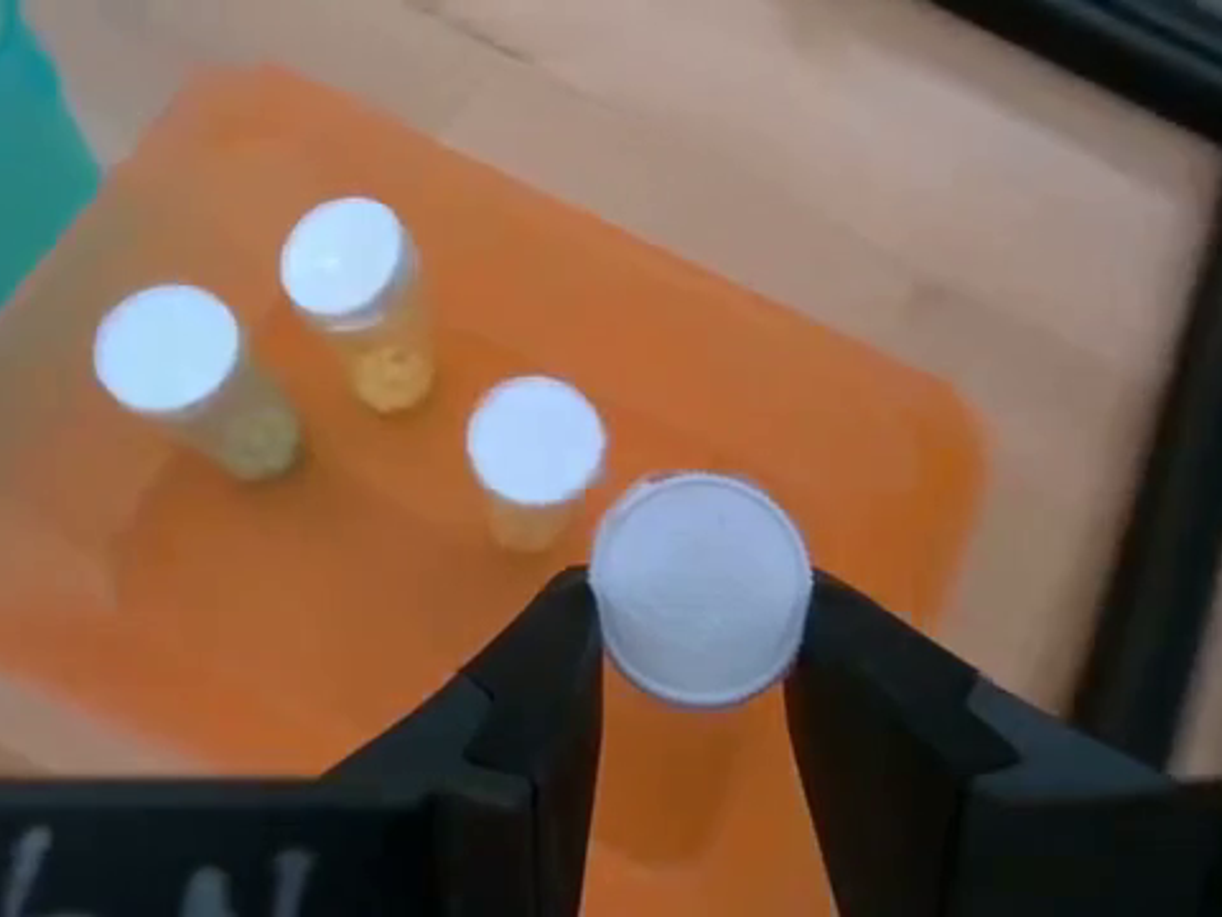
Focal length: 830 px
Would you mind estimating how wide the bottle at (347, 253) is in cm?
Looks like 2cm.
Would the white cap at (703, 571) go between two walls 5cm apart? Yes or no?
Yes.
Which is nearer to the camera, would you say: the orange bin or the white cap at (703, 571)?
That's the white cap.
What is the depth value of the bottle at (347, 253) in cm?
Approximately 16cm.
